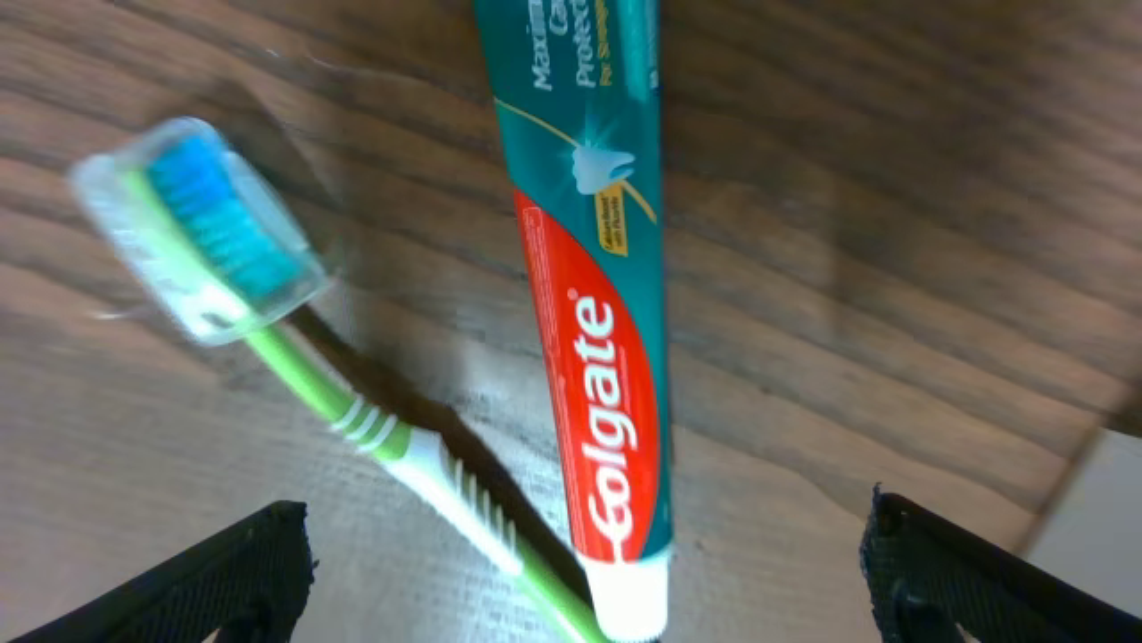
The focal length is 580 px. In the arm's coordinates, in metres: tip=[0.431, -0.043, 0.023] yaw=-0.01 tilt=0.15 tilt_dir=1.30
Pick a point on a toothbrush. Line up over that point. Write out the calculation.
Toothbrush: pixel (188, 213)
Where the gripper would land: (567, 480)
Offset right in the picture ~ -0.064 m
Offset up in the picture ~ 0.048 m
Picture right, in the arm's axes = (cos(yaw), sin(yaw)) = (cos(-0.01), sin(-0.01)) = (1.000, -0.010)
Picture up, in the arm's axes = (-sin(yaw), cos(yaw)) = (0.010, 1.000)
Move = offset right * picture right + offset up * picture up = -0.064 * (1.000, -0.010) + 0.048 * (0.010, 1.000) = (-0.064, 0.049) m
Target = tip + move = (0.431, -0.043) + (-0.064, 0.049) = (0.367, 0.006) m
Length of the move = sqrt((-0.064)**2 + 0.049**2) = 0.081 m
Lined up before the move (within 0.02 m)? 0.081 >= 0.02, so no
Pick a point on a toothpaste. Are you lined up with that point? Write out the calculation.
Toothpaste: pixel (568, 47)
Where the gripper would land: (567, 480)
Offset right in the picture ~ 0.000 m
Offset up in the picture ~ 0.074 m
Picture right, in the arm's axes = (cos(yaw), sin(yaw)) = (cos(-0.01), sin(-0.01)) = (1.000, -0.010)
Picture up, in the arm's axes = (-sin(yaw), cos(yaw)) = (0.010, 1.000)
Move = offset right * picture right + offset up * picture up = 0.000 * (1.000, -0.010) + 0.074 * (0.010, 1.000) = (0.001, 0.074) m
Target = tip + move = (0.431, -0.043) + (0.001, 0.074) = (0.432, 0.031) m
Length of the move = sqrt(0.001**2 + 0.074**2) = 0.074 m
Lined up (within 0.02 m)? 0.074 >= 0.02, so no
